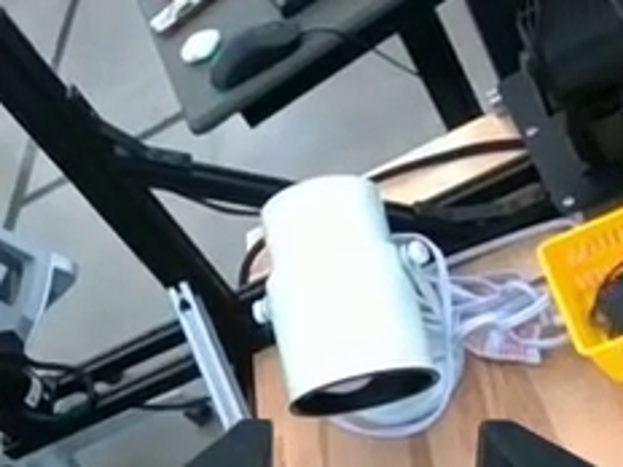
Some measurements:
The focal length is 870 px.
From the camera, how far is pixel column 371, row 229?
Options: 1.03 m | 0.62 m | 0.37 m
Answer: 0.62 m
From the camera, how far is pixel column 200, row 97?
Options: 1.07 m | 0.56 m | 2.05 m
Answer: 1.07 m
From the camera, how far is pixel column 447, row 436?
Options: 0.37 m | 0.63 m | 1.09 m | 0.21 m
Answer: 0.63 m
From the camera, how far is pixel column 79, row 342?
Options: 1.32 m | 0.72 m | 2.42 m
Answer: 2.42 m
